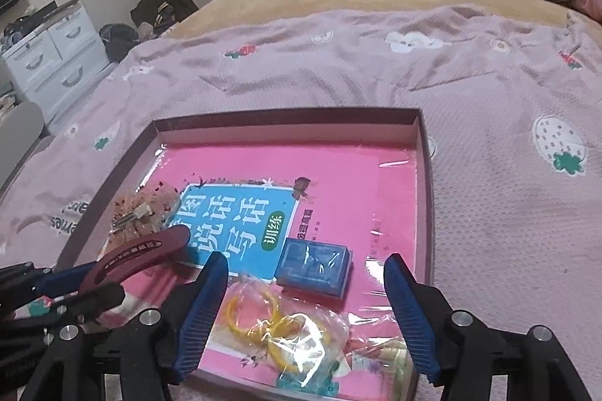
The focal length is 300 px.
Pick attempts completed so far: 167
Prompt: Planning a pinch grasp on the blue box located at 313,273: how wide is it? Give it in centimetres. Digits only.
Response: 4.5

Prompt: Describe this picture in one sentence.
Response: Black gripper fingers reach over a dark-rimmed, pink-lined tray holding several small items on a bed with a strawberry-patterned cover.

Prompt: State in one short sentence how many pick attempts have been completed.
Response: 167 pick attempts have been completed.

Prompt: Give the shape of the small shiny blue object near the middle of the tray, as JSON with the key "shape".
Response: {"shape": "rectangular block"}

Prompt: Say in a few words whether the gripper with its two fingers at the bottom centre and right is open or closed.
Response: It is open.

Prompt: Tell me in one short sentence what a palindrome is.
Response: A palindrome is a word or phrase that reads the same forwards and backwards.

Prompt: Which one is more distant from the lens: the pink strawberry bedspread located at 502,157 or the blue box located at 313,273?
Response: pink strawberry bedspread

